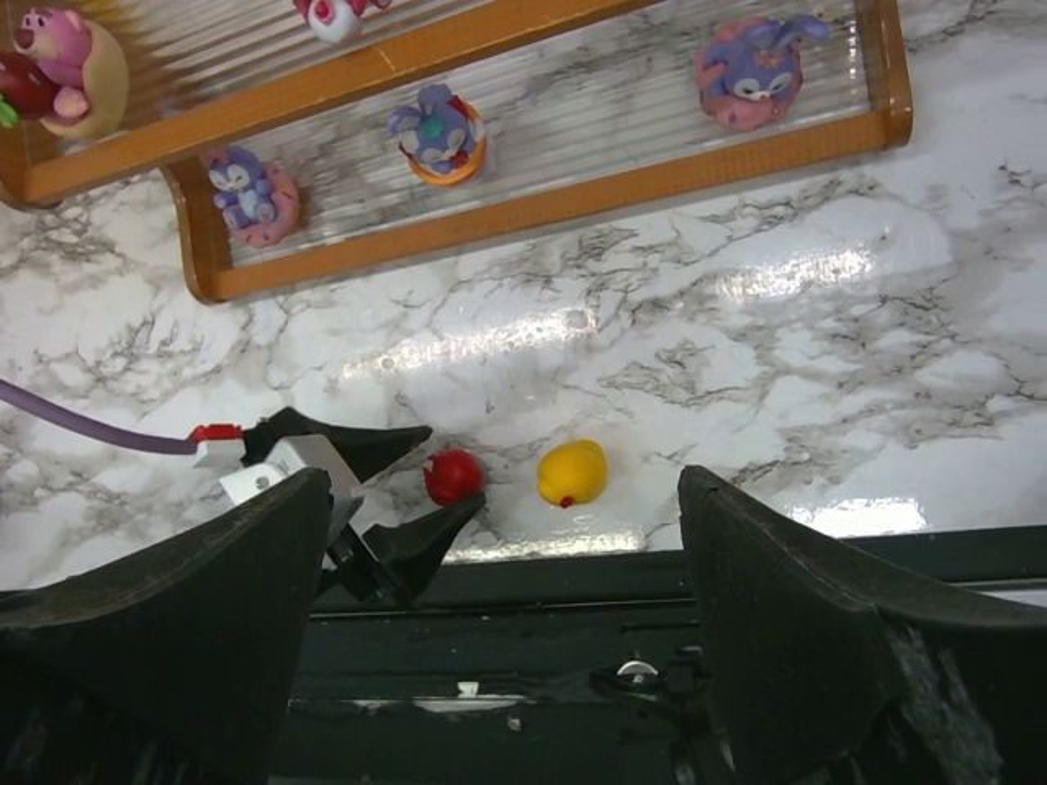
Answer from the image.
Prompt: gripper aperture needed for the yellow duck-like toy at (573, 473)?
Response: 4.3 centimeters

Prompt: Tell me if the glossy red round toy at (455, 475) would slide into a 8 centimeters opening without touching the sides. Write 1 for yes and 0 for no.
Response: 1

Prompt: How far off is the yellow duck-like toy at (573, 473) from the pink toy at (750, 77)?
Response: 23.4 centimeters

